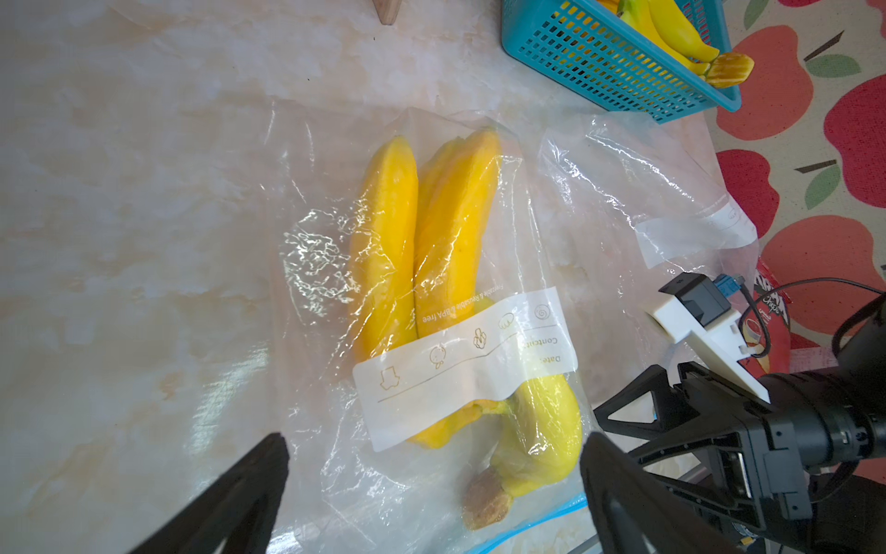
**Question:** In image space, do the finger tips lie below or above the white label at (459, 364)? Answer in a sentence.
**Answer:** In the image, the finger tips are below the white label at (459, 364).

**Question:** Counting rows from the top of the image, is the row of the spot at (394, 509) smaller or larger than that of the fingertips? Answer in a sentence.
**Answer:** The row number is larger for the spot at (394, 509).

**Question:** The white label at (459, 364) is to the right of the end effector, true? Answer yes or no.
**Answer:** Yes.

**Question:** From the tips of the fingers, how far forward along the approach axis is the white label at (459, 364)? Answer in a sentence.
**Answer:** It's 0.066 m.

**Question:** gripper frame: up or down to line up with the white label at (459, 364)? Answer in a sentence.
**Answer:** The gripper should go down.

